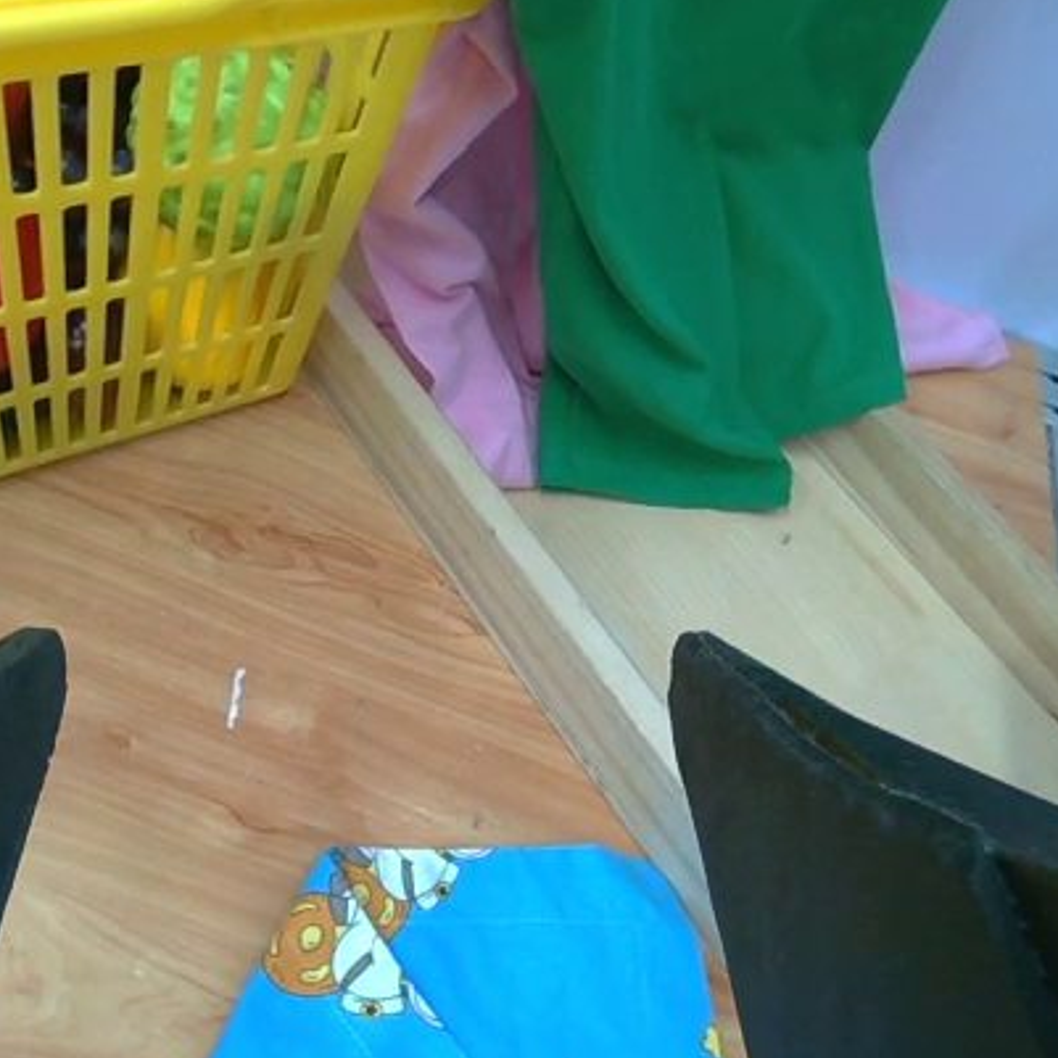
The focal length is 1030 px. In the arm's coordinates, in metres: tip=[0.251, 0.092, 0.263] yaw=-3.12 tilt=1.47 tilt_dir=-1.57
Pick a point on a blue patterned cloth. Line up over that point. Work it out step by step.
Blue patterned cloth: pixel (470, 1006)
Where the gripper would land: (228, 984)
Offset right in the image ~ 0.087 m
Offset up in the image ~ -0.005 m
Image right, in the arm's axes = (cos(yaw), sin(yaw)) = (cos(-3.12), sin(-3.12)) = (-1.000, -0.022)
Image up, in the arm's axes = (-sin(yaw), cos(yaw)) = (0.022, -1.000)
Move = offset right * image right + offset up * image up = 0.087 * (-1.000, -0.022) + (-0.005) * (0.022, -1.000) = (-0.087, 0.003) m
New position = tip + move = (0.251, 0.092) + (-0.087, 0.003) = (0.164, 0.095) m
Distance to move = sqrt((-0.087)**2 + 0.003**2) = 0.087 m
Already lined up (within 0.02 m)? 0.087 >= 0.02, so no
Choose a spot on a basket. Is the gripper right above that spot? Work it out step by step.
Basket: pixel (135, 294)
Where the gripper would land: (228, 984)
Offset right in the image ~ -0.062 m
Offset up in the image ~ 0.207 m
Image right, in the arm's axes = (cos(yaw), sin(yaw)) = (cos(-3.12), sin(-3.12)) = (-1.000, -0.022)
Image up, in the arm's axes = (-sin(yaw), cos(yaw)) = (0.022, -1.000)
Move = offset right * image right + offset up * image up = -0.062 * (-1.000, -0.022) + 0.207 * (0.022, -1.000) = (0.067, -0.206) m
New position = tip + move = (0.251, 0.092) + (0.067, -0.206) = (0.318, -0.114) m
Distance to move = sqrt(0.067**2 + (-0.206)**2) = 0.217 m
Lined up (within 0.02 m)? 0.217 >= 0.02, so no
